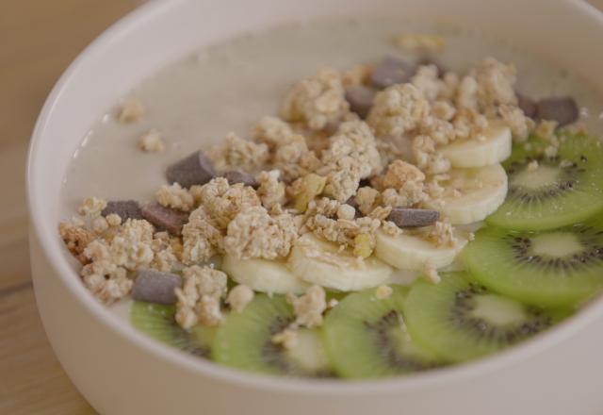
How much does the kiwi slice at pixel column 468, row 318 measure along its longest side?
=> Around 4.2 centimetres, longest side.
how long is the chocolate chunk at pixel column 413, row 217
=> Estimated 1.6 centimetres.
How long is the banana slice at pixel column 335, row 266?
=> I'd say 3.0 centimetres.
